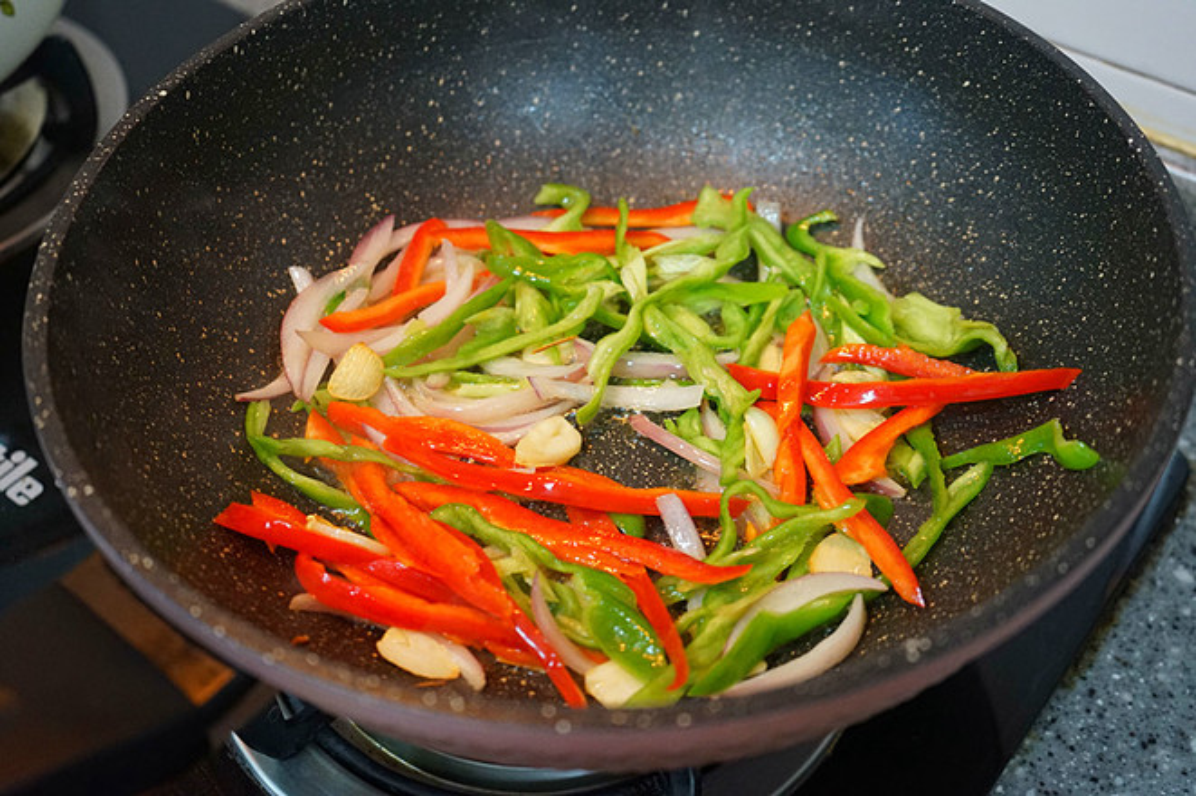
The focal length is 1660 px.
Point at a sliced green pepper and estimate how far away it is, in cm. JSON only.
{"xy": [1030, 447], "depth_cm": 40.2}
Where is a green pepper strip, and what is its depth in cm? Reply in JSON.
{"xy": [829, 605], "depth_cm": 37.7}
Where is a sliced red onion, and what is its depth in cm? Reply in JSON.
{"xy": [317, 304], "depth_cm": 44.7}
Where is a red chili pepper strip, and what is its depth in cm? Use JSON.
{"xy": [569, 532], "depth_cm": 39.9}
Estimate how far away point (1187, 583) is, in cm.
43.3
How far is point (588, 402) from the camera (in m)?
0.434
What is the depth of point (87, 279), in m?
0.389
